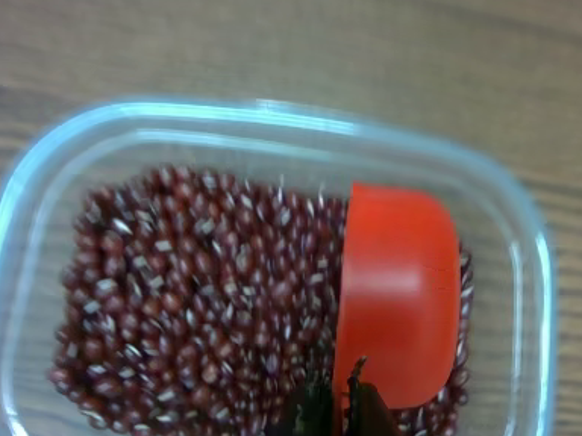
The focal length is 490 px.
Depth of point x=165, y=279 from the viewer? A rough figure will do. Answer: approx. 0.17 m
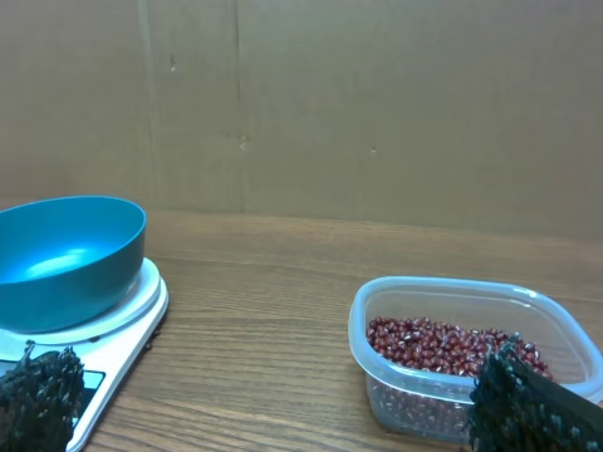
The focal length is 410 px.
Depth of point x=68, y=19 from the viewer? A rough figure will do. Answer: approx. 0.57 m
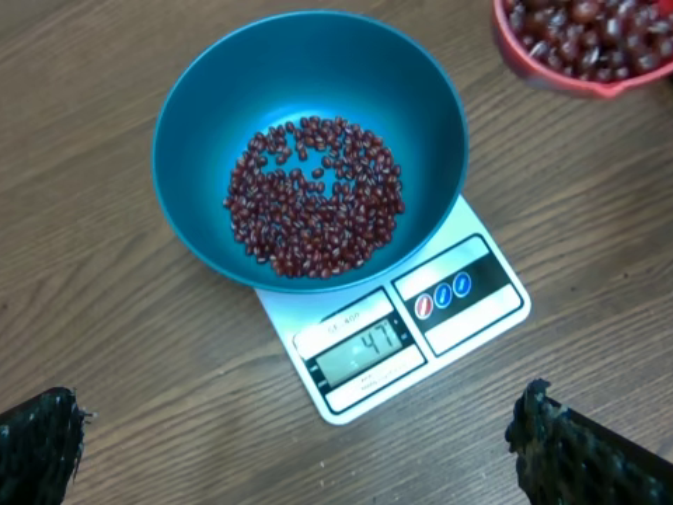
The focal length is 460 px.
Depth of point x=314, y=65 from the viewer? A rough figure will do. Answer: approx. 0.29 m
